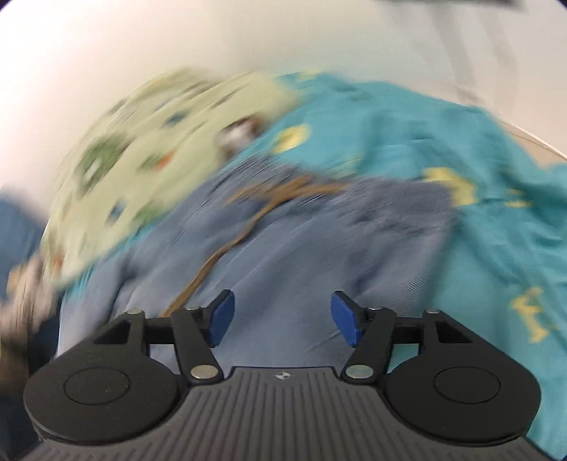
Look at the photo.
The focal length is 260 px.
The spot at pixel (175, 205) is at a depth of 490 mm.
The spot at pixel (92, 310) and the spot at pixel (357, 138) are 475 mm apart.
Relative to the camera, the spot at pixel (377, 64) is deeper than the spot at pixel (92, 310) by 97 mm.
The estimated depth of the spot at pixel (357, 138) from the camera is 313 mm.
